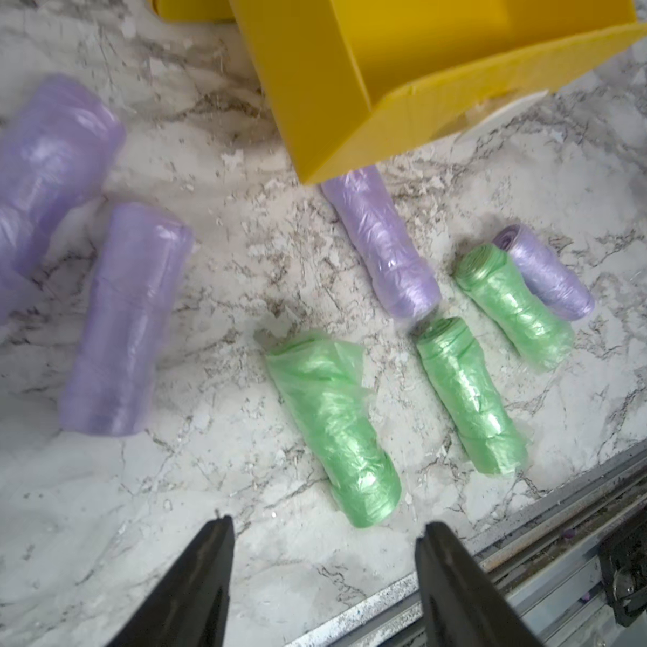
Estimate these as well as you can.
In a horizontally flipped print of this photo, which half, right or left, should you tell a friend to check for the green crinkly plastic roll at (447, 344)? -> Left
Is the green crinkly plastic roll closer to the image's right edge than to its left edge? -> Yes
